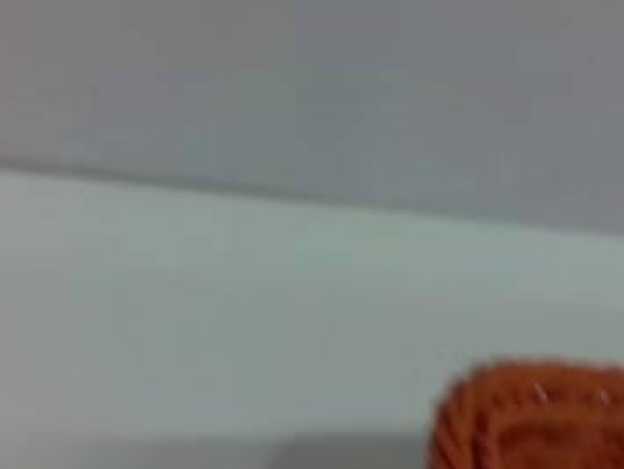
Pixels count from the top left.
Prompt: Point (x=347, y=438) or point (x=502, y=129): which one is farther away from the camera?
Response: The farther one is point (x=502, y=129).

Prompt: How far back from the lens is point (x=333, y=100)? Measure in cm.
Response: 36.8 centimeters, roughly.

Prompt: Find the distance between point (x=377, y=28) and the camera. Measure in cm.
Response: That's 34.8 centimeters.

